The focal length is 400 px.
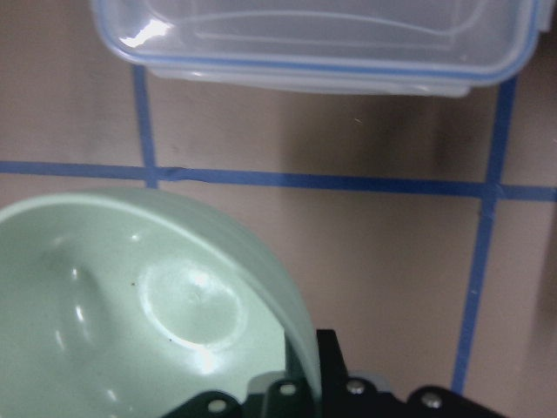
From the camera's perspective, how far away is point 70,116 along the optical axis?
0.29 m

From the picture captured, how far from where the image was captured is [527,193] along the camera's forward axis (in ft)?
0.86

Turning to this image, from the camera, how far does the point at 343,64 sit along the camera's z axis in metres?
0.18

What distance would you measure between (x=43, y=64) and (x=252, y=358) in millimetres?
250

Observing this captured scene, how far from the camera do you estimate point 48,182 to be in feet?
1.01

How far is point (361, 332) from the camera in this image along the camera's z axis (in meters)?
0.31

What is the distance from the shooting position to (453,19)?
21.9 centimetres

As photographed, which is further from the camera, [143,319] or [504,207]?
[504,207]

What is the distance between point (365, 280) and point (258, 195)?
10.0 centimetres

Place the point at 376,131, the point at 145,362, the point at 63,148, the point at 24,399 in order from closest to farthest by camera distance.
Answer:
the point at 24,399, the point at 145,362, the point at 376,131, the point at 63,148

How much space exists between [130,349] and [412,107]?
8.28 inches

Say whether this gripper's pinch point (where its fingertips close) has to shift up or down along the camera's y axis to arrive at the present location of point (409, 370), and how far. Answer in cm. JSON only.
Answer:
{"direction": "down", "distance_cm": 6.7}

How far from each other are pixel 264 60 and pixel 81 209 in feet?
0.34

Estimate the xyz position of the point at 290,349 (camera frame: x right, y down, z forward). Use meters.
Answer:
(0.003, 0.047, 0.136)

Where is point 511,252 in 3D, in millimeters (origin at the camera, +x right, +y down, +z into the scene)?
(157, 29, 274)

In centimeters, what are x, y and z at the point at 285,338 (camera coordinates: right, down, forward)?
(0.2, 4.1, 12.9)

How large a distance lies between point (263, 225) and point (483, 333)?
7.04 inches

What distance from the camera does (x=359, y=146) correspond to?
26.7 centimetres

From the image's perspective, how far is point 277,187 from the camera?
0.931 feet

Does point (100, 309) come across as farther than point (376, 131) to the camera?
No

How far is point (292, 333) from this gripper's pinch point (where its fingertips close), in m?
0.04

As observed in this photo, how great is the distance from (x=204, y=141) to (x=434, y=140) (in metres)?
0.15

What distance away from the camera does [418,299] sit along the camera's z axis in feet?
0.96

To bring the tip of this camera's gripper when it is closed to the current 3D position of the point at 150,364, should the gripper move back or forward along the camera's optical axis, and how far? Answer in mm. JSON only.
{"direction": "forward", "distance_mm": 20}

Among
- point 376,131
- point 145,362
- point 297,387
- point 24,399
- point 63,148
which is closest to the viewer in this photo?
point 297,387

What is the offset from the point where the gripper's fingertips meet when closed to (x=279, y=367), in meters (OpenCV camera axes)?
(-0.012, 0.006, 0.001)
